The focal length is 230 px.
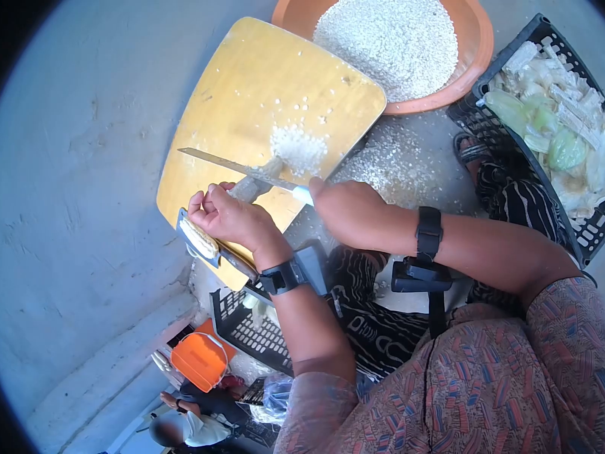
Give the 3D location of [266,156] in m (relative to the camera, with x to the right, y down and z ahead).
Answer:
(-0.070, -0.136, 0.430)

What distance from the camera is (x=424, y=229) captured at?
0.21 metres

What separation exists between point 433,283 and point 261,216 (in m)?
0.22

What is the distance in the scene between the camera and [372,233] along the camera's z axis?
23.9cm

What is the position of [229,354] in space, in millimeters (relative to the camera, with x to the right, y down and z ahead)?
(-416, 687, 1095)

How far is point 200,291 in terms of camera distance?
1.19m

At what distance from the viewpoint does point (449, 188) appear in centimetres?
56.5

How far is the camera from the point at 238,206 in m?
0.27

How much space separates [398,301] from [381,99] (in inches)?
25.97

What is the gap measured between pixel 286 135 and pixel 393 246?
28.5 cm

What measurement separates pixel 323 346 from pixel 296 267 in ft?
0.37

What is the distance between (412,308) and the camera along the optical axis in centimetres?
72.4

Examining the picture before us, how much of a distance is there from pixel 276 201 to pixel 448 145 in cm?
48.9

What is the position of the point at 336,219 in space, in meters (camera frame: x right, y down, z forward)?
(0.038, -0.009, 0.263)

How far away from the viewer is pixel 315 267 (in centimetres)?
27.8

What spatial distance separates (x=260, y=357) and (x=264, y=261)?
2.060 ft

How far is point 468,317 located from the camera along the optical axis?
10.64 inches

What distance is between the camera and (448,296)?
67.0 cm
